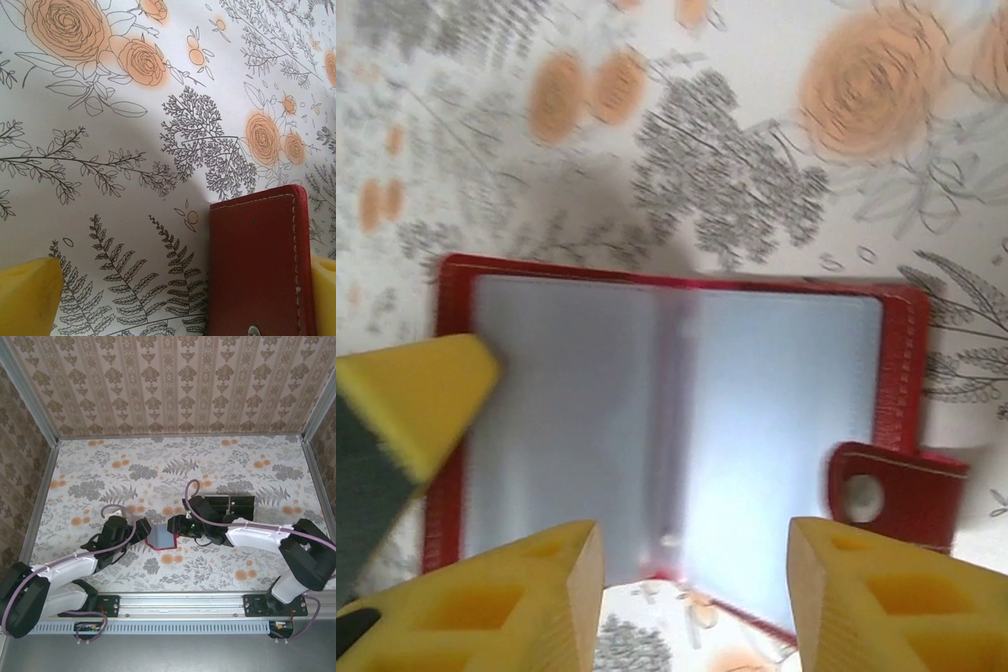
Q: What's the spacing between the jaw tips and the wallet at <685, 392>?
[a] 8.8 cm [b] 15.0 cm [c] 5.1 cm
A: [a]
